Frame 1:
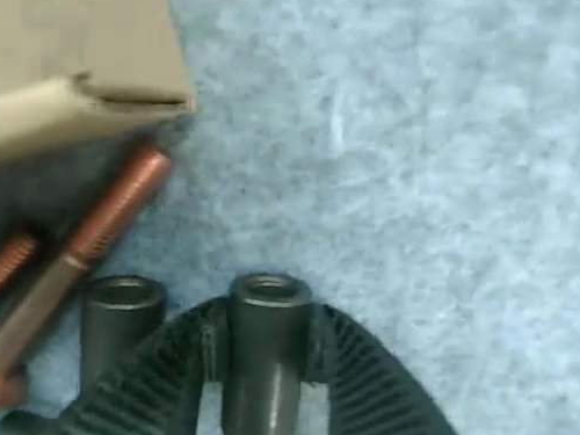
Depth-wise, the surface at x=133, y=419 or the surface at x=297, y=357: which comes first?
the surface at x=133, y=419
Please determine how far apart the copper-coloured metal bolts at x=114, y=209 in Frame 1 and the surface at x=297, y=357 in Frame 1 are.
52 millimeters
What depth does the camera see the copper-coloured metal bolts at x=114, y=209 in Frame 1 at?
115 millimeters
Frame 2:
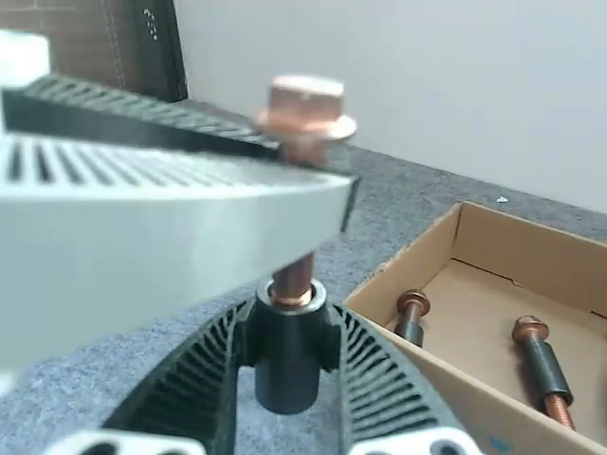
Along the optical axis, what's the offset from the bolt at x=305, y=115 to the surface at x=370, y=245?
275 millimeters
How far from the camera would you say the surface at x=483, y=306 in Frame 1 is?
120 millimeters
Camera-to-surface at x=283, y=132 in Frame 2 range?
91 millimeters
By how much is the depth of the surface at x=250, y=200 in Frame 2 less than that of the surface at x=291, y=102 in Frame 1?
42 millimeters
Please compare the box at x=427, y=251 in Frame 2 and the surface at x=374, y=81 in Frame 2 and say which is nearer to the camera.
the box at x=427, y=251 in Frame 2
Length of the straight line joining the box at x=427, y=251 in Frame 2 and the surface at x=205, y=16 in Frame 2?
516 millimeters
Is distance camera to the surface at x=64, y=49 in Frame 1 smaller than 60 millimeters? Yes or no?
no
